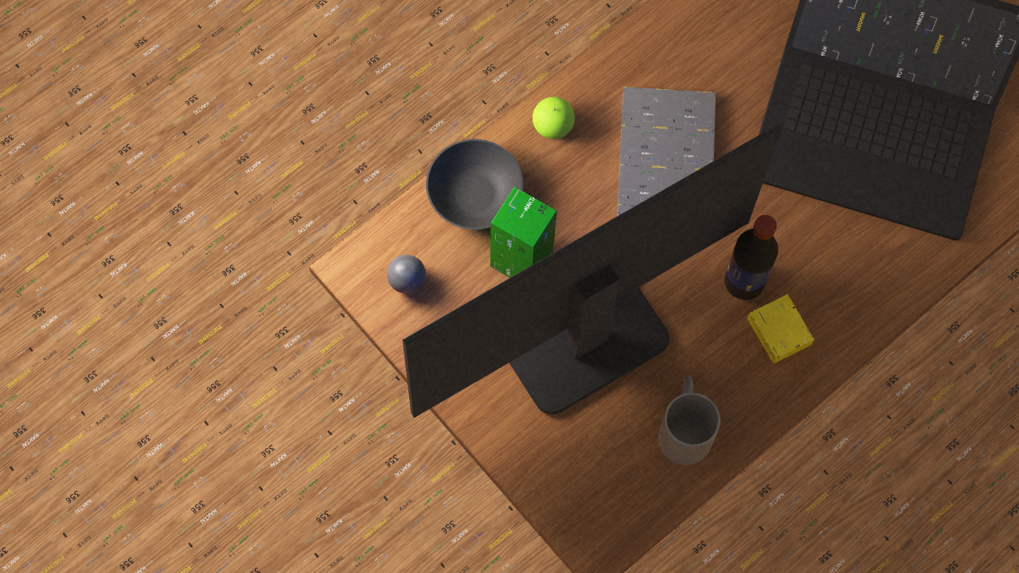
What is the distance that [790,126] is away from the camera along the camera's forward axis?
10.080ft

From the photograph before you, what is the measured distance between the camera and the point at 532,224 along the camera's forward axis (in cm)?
283.4

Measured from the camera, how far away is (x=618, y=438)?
292.7cm

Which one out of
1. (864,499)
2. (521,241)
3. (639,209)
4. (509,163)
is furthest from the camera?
(864,499)

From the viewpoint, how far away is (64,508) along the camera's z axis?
371.7 cm

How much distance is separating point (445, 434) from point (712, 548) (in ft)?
1.728

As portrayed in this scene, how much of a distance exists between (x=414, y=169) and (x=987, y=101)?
1.246 m

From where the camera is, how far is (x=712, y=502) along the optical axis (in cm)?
373.8

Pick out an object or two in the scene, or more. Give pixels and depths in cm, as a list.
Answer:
- mug (689, 426): 293.0 cm
- bowl (471, 182): 304.5 cm

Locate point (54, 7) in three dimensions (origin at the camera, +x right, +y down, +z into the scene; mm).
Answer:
(-893, -548, 4039)

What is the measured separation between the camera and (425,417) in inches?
148.88

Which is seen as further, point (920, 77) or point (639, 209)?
point (920, 77)

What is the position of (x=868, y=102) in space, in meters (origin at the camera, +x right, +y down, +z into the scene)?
(0.540, -0.277, 3.088)

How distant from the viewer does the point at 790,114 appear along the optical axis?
3.078 metres

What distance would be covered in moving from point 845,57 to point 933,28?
14.9 cm

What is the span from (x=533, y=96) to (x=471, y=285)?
0.314 m

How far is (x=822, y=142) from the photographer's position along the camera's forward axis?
306.6cm

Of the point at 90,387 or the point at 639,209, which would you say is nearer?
the point at 639,209
